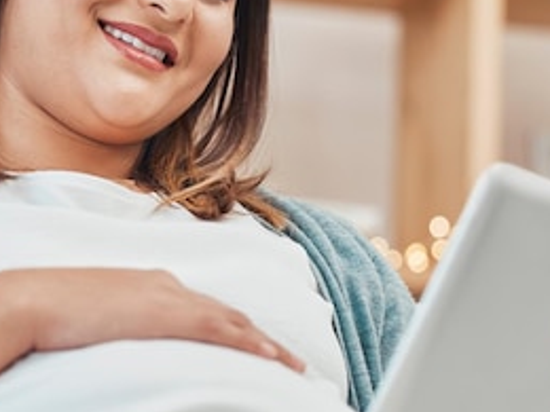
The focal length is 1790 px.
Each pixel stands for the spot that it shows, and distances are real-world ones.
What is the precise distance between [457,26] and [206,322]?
1467mm

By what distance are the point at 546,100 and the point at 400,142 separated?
30 centimetres

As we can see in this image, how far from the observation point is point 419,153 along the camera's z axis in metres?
2.69

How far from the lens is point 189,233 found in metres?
1.33

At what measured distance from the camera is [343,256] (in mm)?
1516

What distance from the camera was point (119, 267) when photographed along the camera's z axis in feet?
4.10

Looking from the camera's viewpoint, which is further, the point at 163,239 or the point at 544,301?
the point at 163,239

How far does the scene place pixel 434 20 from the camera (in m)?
2.67

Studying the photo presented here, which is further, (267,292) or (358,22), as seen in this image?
(358,22)

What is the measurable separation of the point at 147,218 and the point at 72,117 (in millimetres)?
159

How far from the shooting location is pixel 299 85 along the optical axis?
278 cm

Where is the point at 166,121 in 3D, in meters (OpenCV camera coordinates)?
(-0.09, -0.07, 1.52)

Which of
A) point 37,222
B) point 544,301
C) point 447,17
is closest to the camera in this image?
point 544,301

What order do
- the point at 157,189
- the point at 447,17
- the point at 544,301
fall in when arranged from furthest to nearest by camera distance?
the point at 447,17
the point at 157,189
the point at 544,301

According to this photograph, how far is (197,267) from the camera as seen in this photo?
129cm

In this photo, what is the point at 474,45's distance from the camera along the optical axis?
8.32ft

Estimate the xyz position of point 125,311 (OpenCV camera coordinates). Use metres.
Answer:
(-0.10, 0.07, 1.16)

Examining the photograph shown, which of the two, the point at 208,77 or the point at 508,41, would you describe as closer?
the point at 208,77

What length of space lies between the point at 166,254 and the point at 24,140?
0.89ft

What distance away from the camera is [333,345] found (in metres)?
1.34

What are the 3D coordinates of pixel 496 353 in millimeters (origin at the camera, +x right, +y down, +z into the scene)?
(123, 83, 1011)

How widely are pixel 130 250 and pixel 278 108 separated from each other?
1.51 metres

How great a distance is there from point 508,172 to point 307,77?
1.83m
